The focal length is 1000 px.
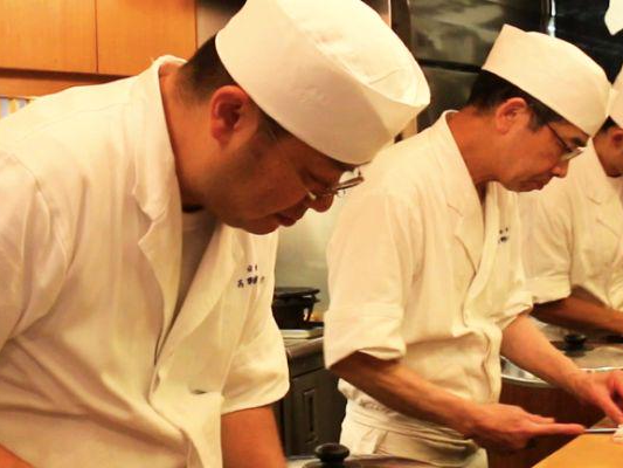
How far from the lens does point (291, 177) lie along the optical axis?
125 cm

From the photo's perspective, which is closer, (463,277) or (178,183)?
(178,183)

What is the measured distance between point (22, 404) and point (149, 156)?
367 mm

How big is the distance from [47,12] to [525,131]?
2059 mm

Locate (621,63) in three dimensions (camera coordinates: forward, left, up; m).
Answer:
(4.18, -1.31, 0.72)

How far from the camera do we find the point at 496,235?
2.39 meters

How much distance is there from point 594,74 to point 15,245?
64.5 inches

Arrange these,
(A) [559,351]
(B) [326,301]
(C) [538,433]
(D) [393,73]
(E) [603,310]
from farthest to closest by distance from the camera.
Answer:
1. (B) [326,301]
2. (E) [603,310]
3. (A) [559,351]
4. (C) [538,433]
5. (D) [393,73]

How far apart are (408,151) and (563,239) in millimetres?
1058

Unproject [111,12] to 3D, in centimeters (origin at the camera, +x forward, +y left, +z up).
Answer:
(383, 76, 84)

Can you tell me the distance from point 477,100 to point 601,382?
2.37 feet

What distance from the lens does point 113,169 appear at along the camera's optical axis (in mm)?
1304

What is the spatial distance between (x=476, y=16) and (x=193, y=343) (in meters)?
3.42

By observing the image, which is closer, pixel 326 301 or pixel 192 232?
pixel 192 232

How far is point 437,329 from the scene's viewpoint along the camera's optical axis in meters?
2.18

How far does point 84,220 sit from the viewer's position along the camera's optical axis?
127 cm

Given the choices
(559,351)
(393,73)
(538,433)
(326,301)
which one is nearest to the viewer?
(393,73)

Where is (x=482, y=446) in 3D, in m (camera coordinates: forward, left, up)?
(2.15, -0.37, -0.46)

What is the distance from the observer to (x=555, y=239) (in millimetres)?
3137

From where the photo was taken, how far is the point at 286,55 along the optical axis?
128cm

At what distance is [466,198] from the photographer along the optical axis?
228cm

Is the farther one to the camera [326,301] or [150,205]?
[326,301]

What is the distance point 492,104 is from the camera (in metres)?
2.32
